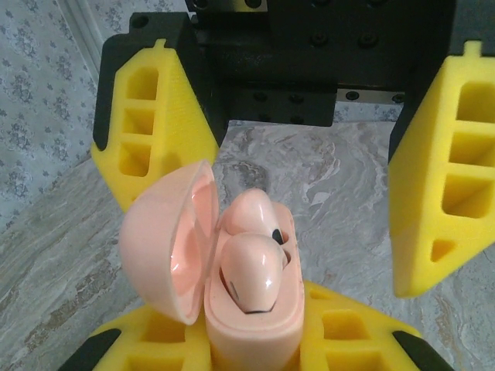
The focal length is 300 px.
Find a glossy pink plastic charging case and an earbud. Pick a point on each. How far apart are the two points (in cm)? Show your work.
Glossy pink plastic charging case: pixel (172, 239), depth ≈ 5.5 cm
Earbud: pixel (251, 263), depth ≈ 5.7 cm
Gap in the image plane ≈ 1.5 cm
Depth gap = 5.7 - 5.5 = 0.2 cm
Distance = √(gap in the image plane² + depth gap²) = √(1.5² + 0.2²) = 1.5 cm
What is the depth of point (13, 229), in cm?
49.2
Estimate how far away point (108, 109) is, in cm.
9.3
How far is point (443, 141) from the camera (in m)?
0.07
